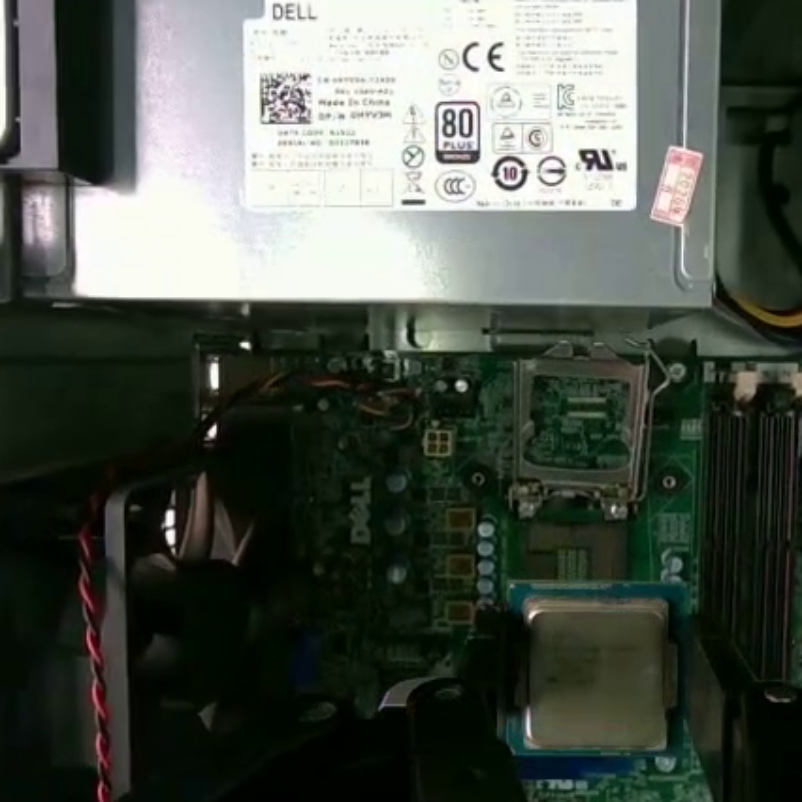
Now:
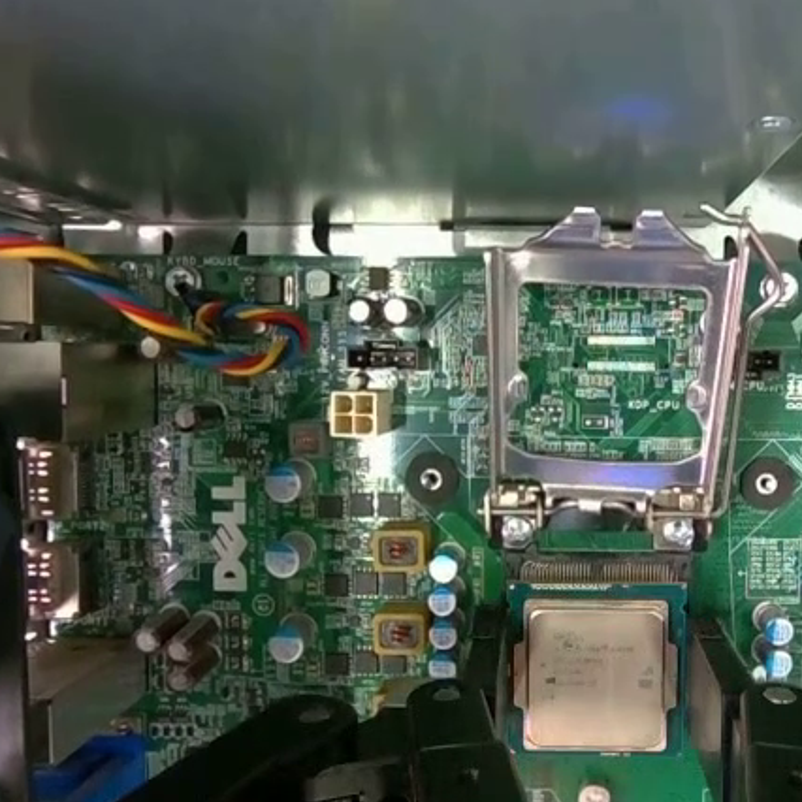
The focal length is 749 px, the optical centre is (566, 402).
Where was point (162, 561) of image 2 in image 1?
[321, 526]
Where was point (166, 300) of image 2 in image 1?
[327, 375]
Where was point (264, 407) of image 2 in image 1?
[382, 437]
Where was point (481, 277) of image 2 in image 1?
[507, 365]
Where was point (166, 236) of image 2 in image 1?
[321, 336]
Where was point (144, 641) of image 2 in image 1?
[317, 569]
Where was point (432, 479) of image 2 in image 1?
[478, 478]
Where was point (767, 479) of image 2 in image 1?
[670, 479]
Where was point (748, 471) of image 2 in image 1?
[659, 475]
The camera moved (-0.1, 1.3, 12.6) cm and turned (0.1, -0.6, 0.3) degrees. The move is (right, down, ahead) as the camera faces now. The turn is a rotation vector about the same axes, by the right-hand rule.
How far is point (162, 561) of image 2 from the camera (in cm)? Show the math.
Match in image 1: (321, 526)
Lens distortion: small
Without the rotation = (321, 526) rotated by (-0.1, 0.6, -0.3) degrees = (330, 528)
Disparity in x = 330 - 162 = 168 px
Pixels from centre = 330 - 566 = -236 px
Depth = (focal length * move right - pixels from centre * move ahead) / disparity = (749 * (-0.1) - (-236) * 12.6) / 168 = (-74.9 - (-2973.6)) / 168 = 2898.7 / 168 = 17.3 cm
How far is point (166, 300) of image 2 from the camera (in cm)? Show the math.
Match in image 1: (327, 375)
Lens distortion: small
Without the rotation = (327, 375) rotated by (-0.1, 0.6, -0.3) degrees = (335, 378)
Disparity in x = 335 - 166 = 169 px
Pixels from centre = 335 - 566 = -231 px
Depth = (focal length * move right - pixels from centre * move ahead) / disparity = (749 * (-0.1) - (-231) * 12.6) / 169 = (-74.9 - (-2910.6)) / 169 = 2835.7 / 169 = 16.8 cm
